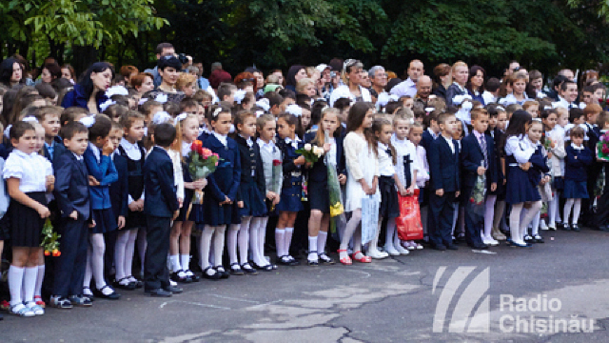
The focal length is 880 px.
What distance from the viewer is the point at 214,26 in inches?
737

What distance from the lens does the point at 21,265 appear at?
26.2ft

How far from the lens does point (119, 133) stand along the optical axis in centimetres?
885

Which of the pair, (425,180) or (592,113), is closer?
(425,180)

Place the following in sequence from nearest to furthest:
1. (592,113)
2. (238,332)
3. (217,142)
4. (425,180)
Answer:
(238,332)
(217,142)
(425,180)
(592,113)

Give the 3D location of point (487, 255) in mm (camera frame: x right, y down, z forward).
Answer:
(2382, 1095, 11453)

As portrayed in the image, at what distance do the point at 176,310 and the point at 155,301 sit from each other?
1.52 ft

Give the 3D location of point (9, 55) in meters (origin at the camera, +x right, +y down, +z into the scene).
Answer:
(-5.94, -2.32, 17.70)

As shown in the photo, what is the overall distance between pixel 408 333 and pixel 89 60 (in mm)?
10845

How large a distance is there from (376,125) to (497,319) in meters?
3.92

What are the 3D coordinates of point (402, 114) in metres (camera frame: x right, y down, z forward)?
(1.29, -0.75, 11.63)

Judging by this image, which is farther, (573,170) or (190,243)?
(573,170)

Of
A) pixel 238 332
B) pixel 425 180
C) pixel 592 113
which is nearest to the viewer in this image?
pixel 238 332

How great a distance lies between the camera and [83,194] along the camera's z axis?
8312 mm

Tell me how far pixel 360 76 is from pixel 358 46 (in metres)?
6.56

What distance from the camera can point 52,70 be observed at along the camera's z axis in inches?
504

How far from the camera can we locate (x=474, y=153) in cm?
1210

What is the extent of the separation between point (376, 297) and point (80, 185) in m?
3.07

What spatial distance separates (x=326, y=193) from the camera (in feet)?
35.4

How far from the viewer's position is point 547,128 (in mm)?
13695

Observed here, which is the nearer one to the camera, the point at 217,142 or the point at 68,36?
the point at 217,142

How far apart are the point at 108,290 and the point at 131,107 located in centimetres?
249

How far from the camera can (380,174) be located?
11.2 meters
